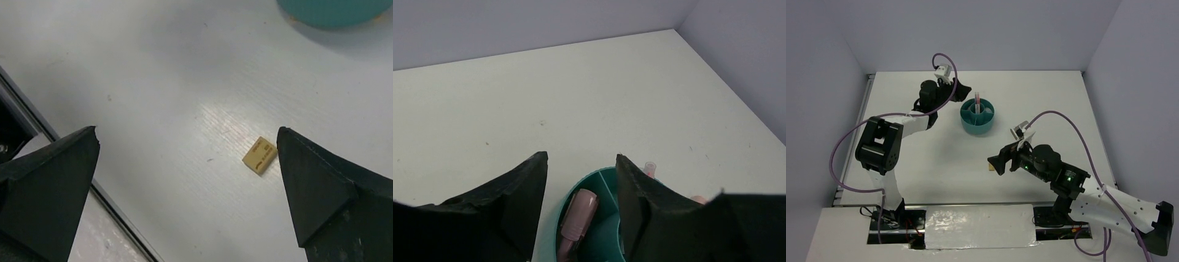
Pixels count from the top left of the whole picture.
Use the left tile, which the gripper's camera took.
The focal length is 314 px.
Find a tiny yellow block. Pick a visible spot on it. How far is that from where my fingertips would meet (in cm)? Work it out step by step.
Where the fingertips would meet: at (186, 135), depth ~ 14.9 cm
Tiny yellow block: at (259, 155), depth ~ 31.6 cm
Forward = object depth - fingertip depth = 31.6 - 14.9 = 16.7 cm
Right of the fingertips ~ 6.8 cm
Down from the fingertips ~ 4.2 cm
Straight-line distance = sqrt(forward**2 + right**2 + down**2) = sqrt(16.7**2 + 6.8**2 + 4.2**2) = 18.5 cm
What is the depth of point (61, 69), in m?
0.460
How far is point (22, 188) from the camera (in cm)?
8.7
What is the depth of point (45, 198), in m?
0.099
